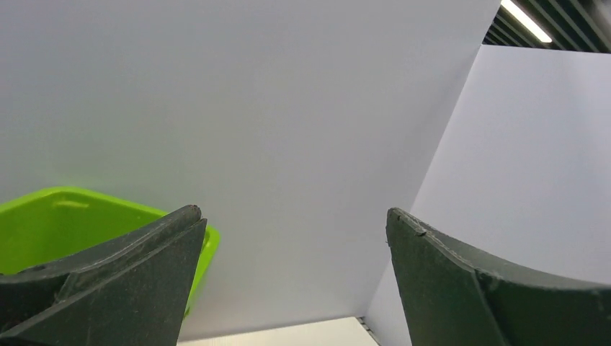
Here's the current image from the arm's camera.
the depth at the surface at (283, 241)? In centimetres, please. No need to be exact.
80 cm.
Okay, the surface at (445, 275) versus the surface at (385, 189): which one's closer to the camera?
The surface at (445, 275).
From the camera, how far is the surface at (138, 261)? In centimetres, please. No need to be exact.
9 cm.
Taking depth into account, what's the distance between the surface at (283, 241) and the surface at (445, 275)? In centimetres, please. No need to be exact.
73 cm.
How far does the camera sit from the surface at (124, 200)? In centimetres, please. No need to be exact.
59 cm.
